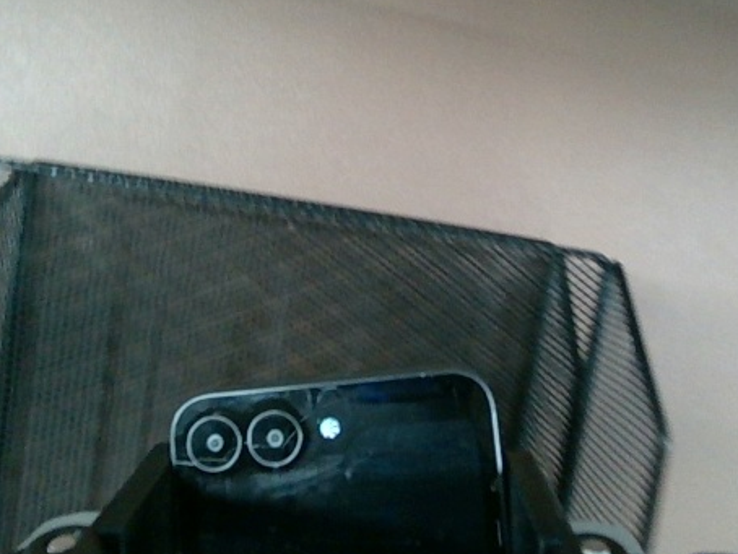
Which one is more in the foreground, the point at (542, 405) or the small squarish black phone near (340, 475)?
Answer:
The small squarish black phone near (340, 475).
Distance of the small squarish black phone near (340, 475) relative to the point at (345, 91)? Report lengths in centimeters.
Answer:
19 cm.
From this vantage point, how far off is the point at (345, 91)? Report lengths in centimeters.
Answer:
28 cm.
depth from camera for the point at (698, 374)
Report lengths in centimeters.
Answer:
31 cm.
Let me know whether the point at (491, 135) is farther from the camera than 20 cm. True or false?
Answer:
True.
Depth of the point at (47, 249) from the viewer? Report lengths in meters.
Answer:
0.28 m.
